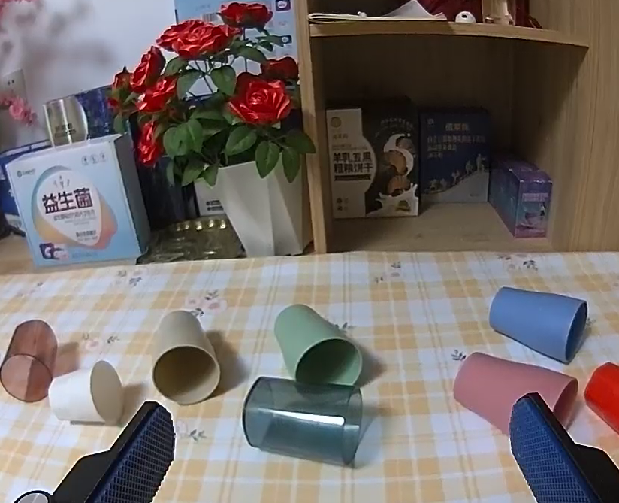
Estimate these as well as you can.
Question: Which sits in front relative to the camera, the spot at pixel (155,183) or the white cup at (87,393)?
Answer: the white cup at (87,393)

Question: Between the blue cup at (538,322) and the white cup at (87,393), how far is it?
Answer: roughly 48.3 cm

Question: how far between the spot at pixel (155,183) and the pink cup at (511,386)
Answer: roughly 80.1 cm

